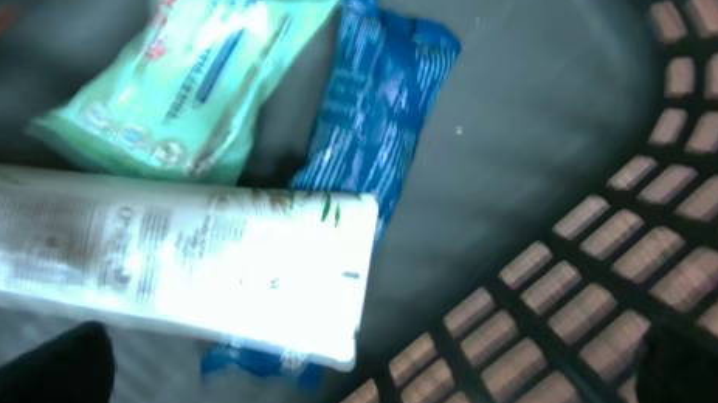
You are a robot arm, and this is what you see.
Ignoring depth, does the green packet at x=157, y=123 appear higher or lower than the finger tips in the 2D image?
Higher.
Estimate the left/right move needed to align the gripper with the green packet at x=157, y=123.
Left by 88 mm.
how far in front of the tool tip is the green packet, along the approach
128 mm.
